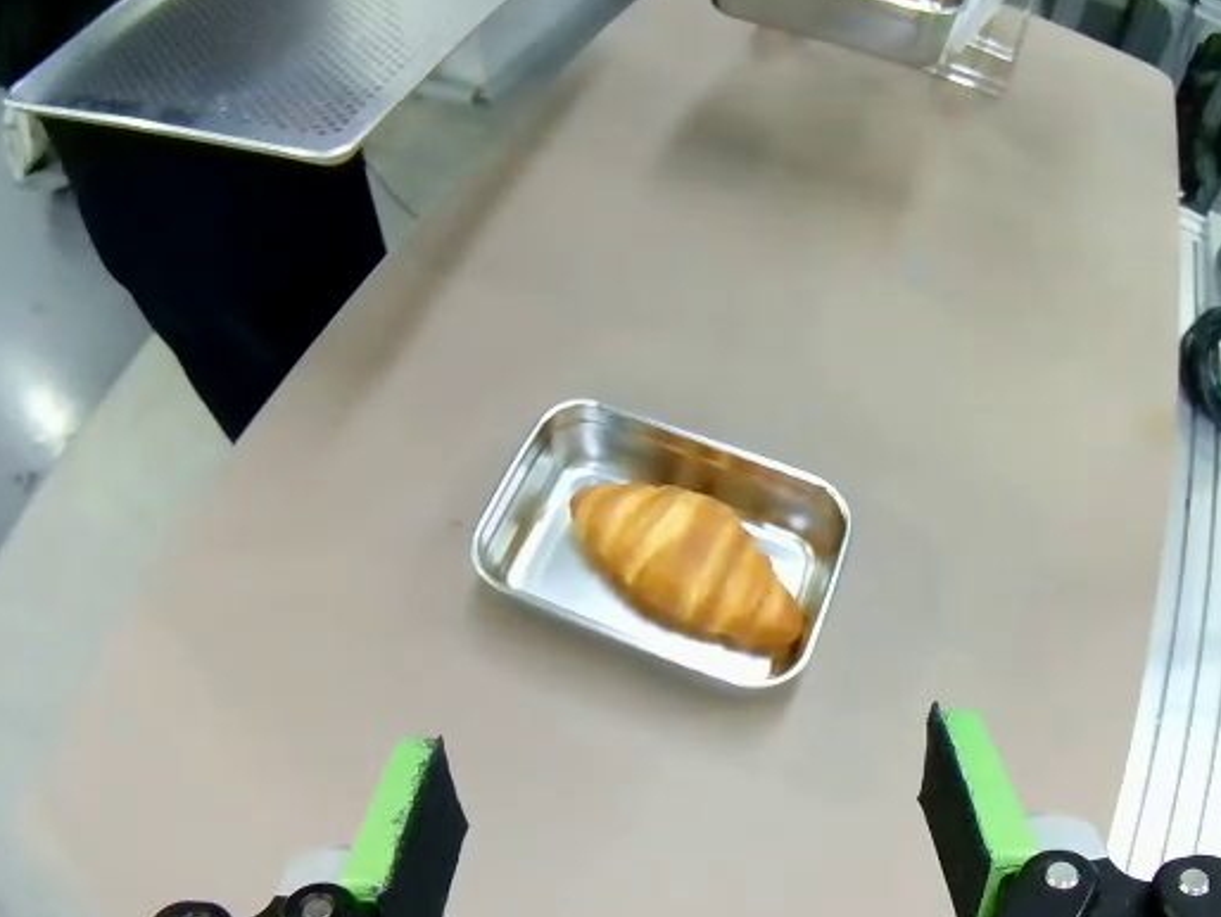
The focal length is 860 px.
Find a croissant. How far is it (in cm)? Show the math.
Position in the image: (673, 549)
Edges: (609, 485), (779, 654)
Size in pixels = √((779 - 609)² + (654 - 485)²) = 240 px
Actual size ≈ 13.4 cm
Distance = focal length · actual size / size in pixels = 860 · 13.4 / 240 = 48.0 cm
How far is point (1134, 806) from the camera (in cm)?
56.6
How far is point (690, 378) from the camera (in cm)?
57.1
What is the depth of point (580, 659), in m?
0.47
